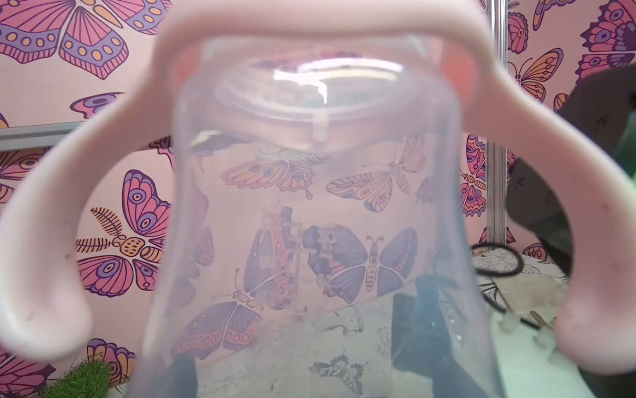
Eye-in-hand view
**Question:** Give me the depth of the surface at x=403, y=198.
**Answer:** ~3.3 inches

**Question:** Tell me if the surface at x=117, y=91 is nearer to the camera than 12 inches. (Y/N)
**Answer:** N

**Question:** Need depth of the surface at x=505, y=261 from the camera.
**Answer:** ~31.0 inches

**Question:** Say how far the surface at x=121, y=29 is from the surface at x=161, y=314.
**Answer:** ~22.9 inches

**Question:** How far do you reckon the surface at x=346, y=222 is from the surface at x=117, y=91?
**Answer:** ~22.0 inches

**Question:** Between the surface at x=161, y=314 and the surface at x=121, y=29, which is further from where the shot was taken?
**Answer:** The surface at x=121, y=29

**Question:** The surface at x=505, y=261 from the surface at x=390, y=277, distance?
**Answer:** ~33.5 inches

